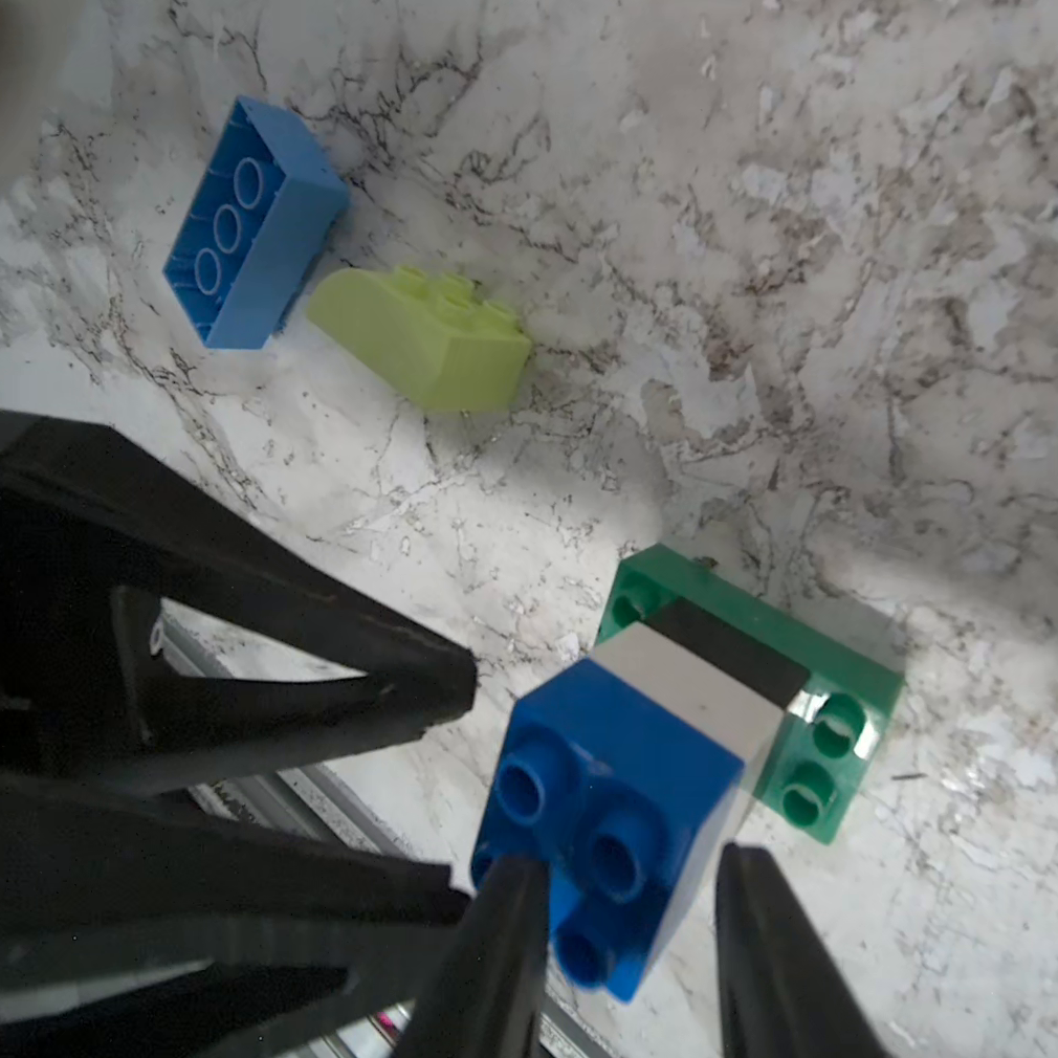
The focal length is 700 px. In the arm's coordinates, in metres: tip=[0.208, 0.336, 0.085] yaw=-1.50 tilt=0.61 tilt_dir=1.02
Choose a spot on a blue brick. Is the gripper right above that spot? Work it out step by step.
Blue brick: at (615, 775)
Going straight down, the gripper lands at: (617, 898)
Error right in the image: about 0.000 m
Error up in the image: about 0.017 m
Image right, in the arm's axes = (cos(yaw), sin(yaw)) = (cos(-1.50), sin(-1.50)) = (0.071, -0.997)
Image up, in the arm's axes = (-sin(yaw), cos(yaw)) = (0.997, 0.071)
Move = error right * image right + error up * image up = 0.000 * (0.071, -0.997) + 0.017 * (0.997, 0.071) = (0.017, 0.001) m
Target = tip + move = (0.208, 0.336) + (0.017, 0.001) = (0.225, 0.337) m
Length of the move = sqrt(0.017^2 + 0.001^2) = 0.017 m
Lined up (within 0.02 m)? 0.017 < 0.02, so yes
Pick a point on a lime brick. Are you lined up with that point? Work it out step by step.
Lime brick: at (432, 351)
Going straight down, the gripper lands at: (617, 898)
Error right in the image: about -0.076 m
Error up in the image: about 0.073 m
Image right, in the arm's axes = (cos(yaw), sin(yaw)) = (cos(-1.50), sin(-1.50)) = (0.071, -0.997)
Image up, in the arm's axes = (-sin(yaw), cos(yaw)) = (0.997, 0.071)
Move = error right * image right + error up * image up = -0.076 * (0.071, -0.997) + 0.073 * (0.997, 0.071) = (0.067, 0.081) m
Target = tip + move = (0.208, 0.336) + (0.067, 0.081) = (0.275, 0.417) m
Length of the move = sqrt(0.067^2 + 0.081^2) = 0.105 m
Lined up (within 0.02 m)? 0.105 >= 0.02, so no
